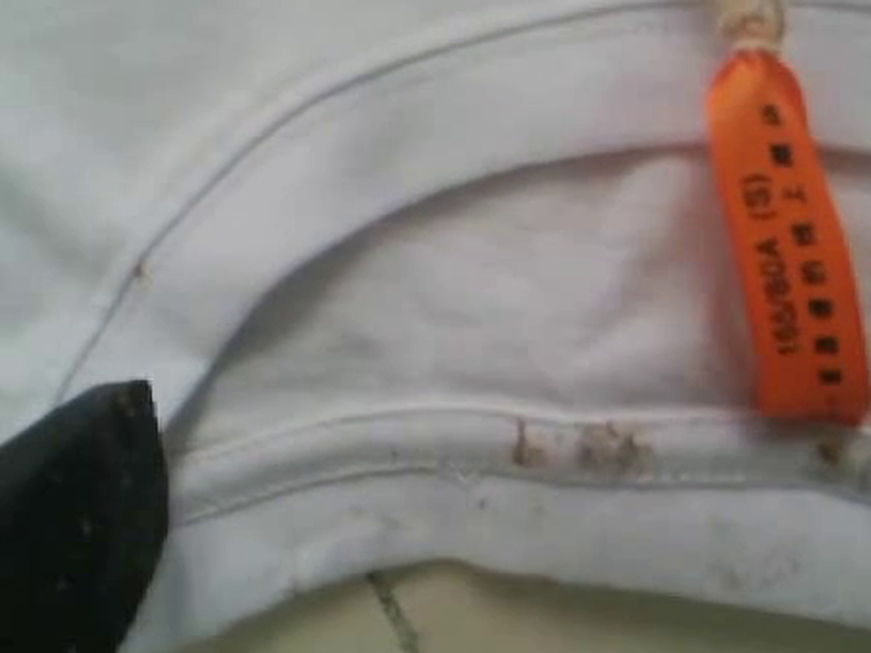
Along the hand's up/down axis, how far is the collar located at column 492, row 151 from the gripper's pointing line?
32 mm up
how much further does the gripper need to advance to be level with the collar located at column 492, row 151
20 mm
Could you work out how far sideways the hand has to go to line up with the collar located at column 492, row 151?
6 mm left
